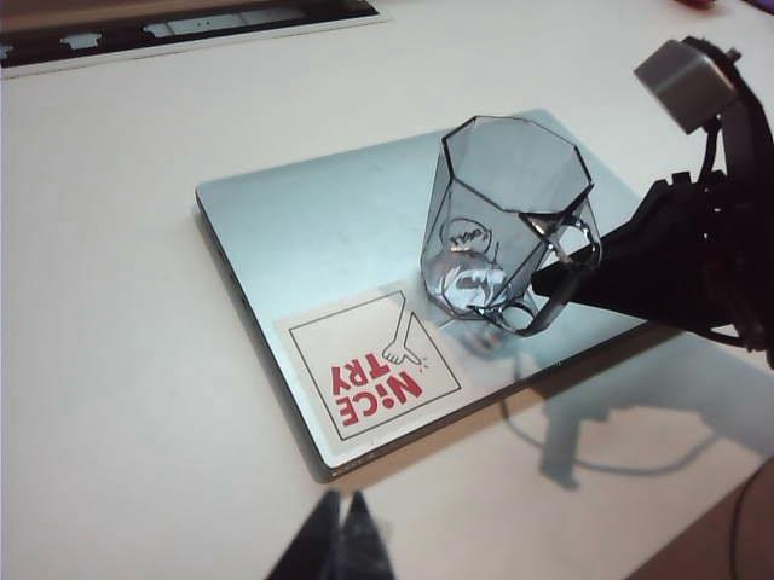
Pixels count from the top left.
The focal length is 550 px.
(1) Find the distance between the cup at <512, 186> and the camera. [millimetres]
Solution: 313 mm.
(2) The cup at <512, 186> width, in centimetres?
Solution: 9.2 cm.
